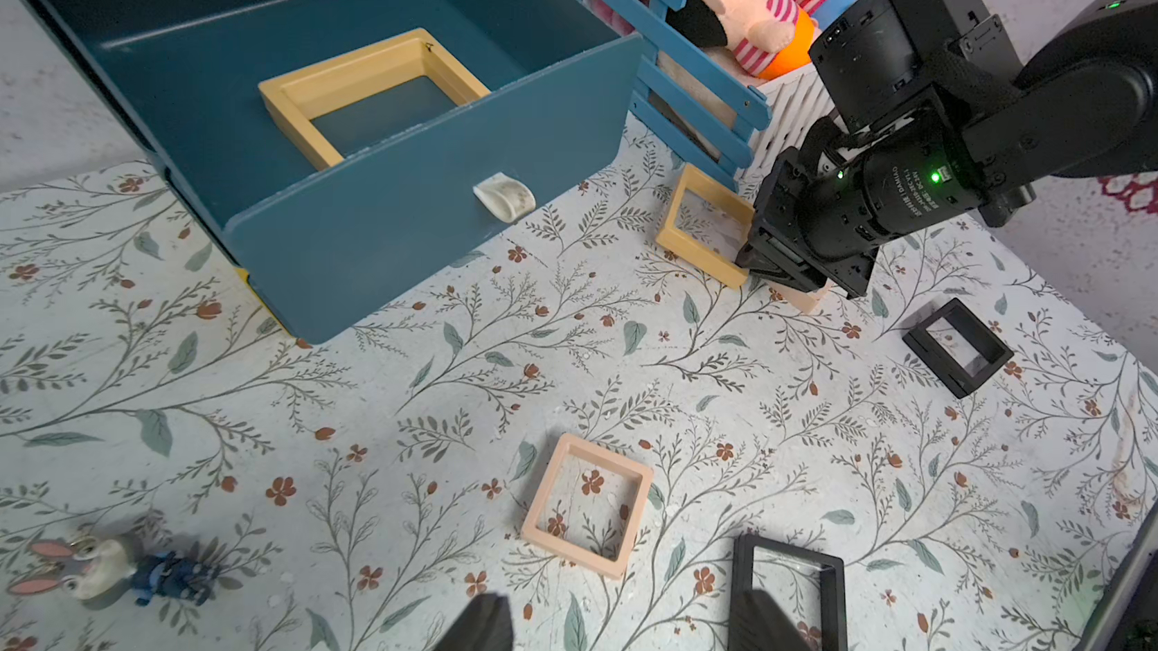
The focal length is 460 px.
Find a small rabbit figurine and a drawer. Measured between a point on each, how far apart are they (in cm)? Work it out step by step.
Small rabbit figurine: at (99, 568), depth: about 23.4 cm
Drawer: at (191, 19), depth: about 23.0 cm
Offset in the image plane: about 26.4 cm
Depth offset = 23.4 - 23.0 = 0.4 cm
Distance = sqrt(offset in the image plane^2 + depth offset^2) = sqrt(26.4^2 + 0.4^2) = 26.4 cm
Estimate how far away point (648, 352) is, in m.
0.388
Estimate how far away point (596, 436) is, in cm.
34.6
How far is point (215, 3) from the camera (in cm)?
23.3
